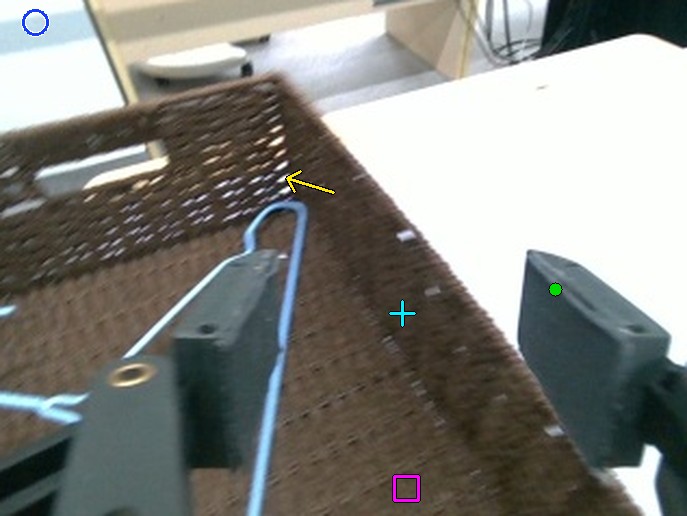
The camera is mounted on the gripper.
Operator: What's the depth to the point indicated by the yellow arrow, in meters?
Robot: 0.386
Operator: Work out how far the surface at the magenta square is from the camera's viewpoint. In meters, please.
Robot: 0.248
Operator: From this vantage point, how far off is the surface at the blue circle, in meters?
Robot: 1.095
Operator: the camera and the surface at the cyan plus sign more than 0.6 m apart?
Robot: no
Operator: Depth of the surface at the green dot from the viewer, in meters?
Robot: 0.086
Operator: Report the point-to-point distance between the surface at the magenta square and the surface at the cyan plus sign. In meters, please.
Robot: 0.093
